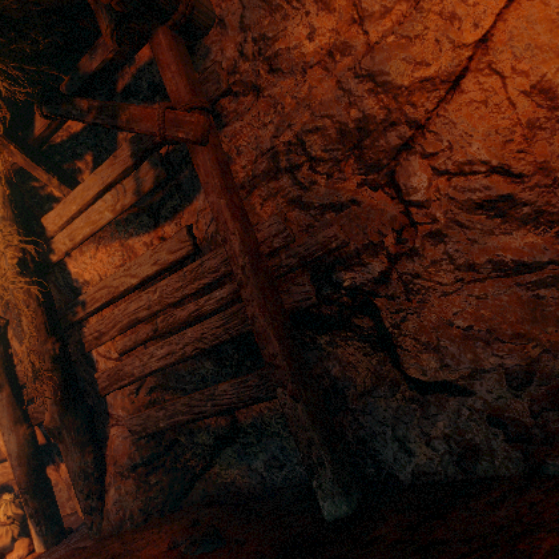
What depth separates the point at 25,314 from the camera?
4.25 m

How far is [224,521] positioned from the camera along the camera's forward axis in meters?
3.30

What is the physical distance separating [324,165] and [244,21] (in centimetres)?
142

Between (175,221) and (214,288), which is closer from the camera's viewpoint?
(214,288)

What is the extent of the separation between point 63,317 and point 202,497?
7.78 feet

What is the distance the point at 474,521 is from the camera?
82.6 inches

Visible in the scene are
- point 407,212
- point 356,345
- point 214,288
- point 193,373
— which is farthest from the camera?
point 193,373

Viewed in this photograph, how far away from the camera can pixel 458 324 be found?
9.29ft

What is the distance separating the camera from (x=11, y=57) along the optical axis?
3592 millimetres

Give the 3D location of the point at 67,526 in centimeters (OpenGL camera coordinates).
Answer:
(-268, -312, -511)

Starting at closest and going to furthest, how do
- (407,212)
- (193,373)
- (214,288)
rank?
(407,212) < (214,288) < (193,373)

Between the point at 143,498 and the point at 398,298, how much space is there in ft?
9.70

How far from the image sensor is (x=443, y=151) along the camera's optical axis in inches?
110

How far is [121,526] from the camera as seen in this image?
3763mm

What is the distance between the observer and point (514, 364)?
2625mm

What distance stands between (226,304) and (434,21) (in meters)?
2.38

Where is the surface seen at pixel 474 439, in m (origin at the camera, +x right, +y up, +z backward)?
(1.20, -1.00, -2.62)

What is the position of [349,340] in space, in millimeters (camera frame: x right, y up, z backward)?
(531, -474, -3264)

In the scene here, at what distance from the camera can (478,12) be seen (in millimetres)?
2688

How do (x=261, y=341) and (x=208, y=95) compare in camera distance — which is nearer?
(x=261, y=341)

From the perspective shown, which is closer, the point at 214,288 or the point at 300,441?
the point at 300,441

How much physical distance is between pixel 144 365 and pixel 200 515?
1.41m

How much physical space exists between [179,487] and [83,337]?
1.81 m
